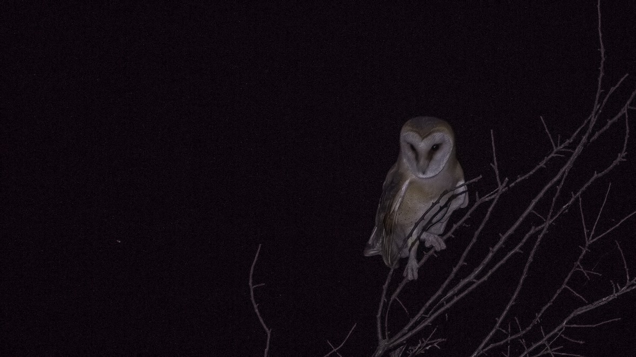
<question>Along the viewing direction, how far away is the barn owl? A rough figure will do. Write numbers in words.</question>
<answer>one hundred seventy-five centimetres</answer>
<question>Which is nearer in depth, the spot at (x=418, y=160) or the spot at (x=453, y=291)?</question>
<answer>the spot at (x=453, y=291)</answer>
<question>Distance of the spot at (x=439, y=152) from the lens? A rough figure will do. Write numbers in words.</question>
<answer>one hundred seventy centimetres</answer>
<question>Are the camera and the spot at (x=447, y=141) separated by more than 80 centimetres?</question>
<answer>yes</answer>
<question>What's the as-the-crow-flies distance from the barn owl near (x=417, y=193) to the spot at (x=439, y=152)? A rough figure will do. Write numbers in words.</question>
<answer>ten centimetres</answer>
